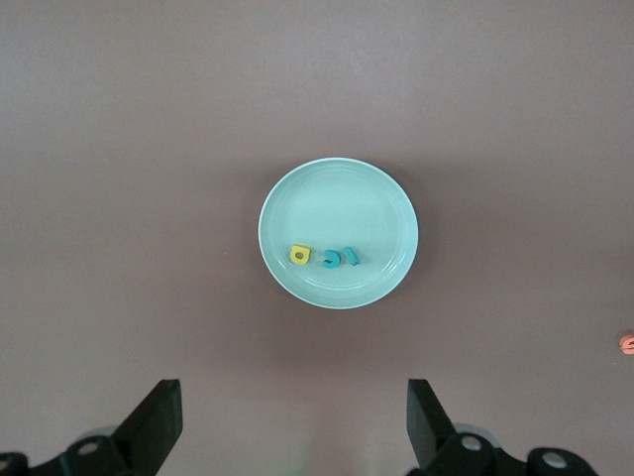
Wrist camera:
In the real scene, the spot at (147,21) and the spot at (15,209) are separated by 321 mm, point to point.
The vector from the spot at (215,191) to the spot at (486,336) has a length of 417 mm.
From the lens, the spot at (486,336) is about 531 mm away.
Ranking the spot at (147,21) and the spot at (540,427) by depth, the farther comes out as the spot at (540,427).
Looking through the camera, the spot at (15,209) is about 529 mm away.
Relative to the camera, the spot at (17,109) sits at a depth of 482 mm.
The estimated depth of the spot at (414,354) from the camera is 550 mm.
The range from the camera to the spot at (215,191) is 495 mm.
